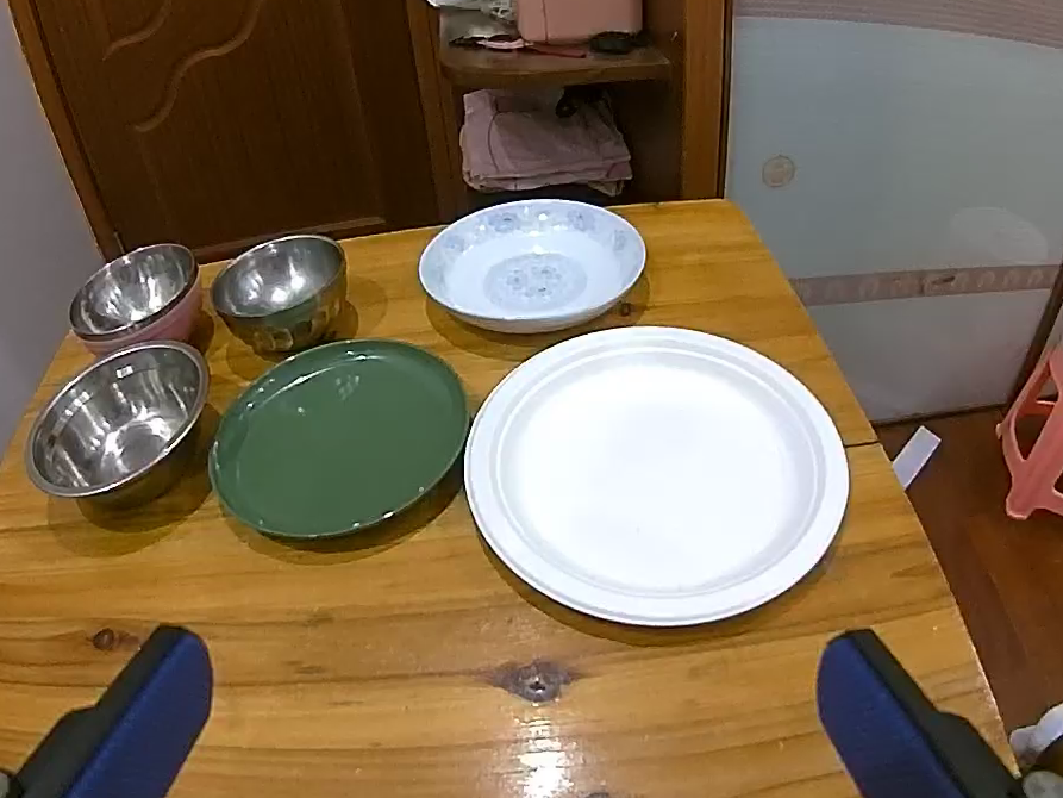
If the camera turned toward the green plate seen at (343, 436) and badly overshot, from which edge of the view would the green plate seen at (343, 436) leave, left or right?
Right
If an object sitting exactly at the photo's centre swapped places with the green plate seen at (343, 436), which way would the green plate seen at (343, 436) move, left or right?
Right
